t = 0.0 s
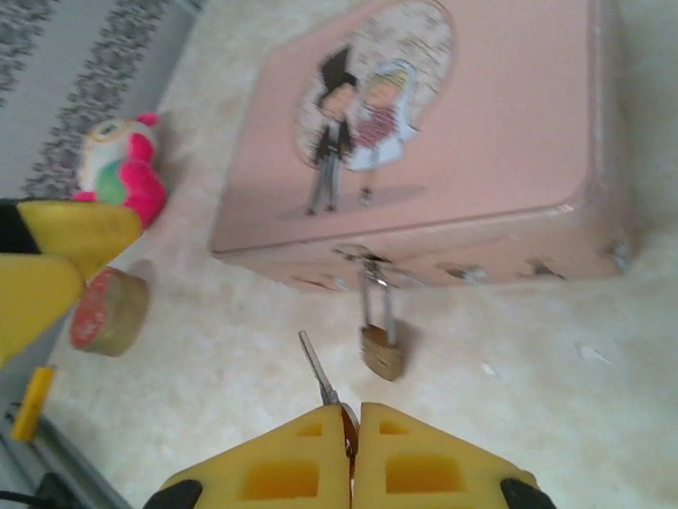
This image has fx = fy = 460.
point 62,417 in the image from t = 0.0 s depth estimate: 550 millimeters
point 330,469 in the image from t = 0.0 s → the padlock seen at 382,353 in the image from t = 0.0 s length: 211 millimeters
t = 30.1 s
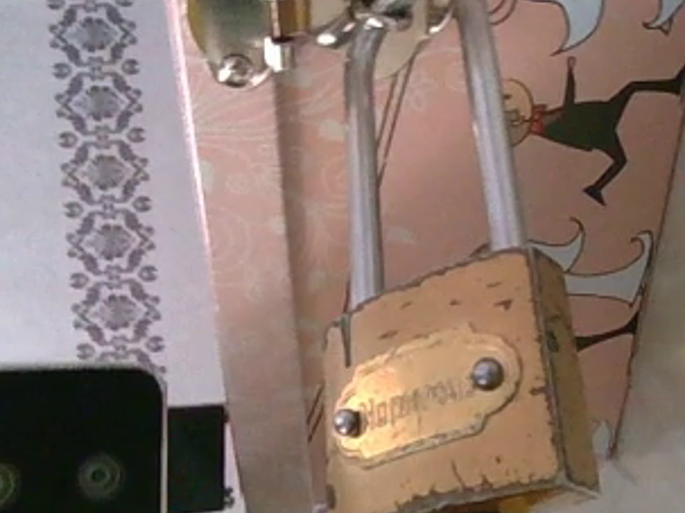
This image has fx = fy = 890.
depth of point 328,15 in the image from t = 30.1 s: 130 millimeters
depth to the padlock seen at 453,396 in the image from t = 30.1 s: 88 millimeters
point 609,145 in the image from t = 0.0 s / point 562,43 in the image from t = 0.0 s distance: 54 millimeters
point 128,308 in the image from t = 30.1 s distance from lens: 781 millimeters
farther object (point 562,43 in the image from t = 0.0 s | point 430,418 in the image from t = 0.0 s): point 430,418 in the image from t = 0.0 s
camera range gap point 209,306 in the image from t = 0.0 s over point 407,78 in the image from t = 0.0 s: 190 millimeters
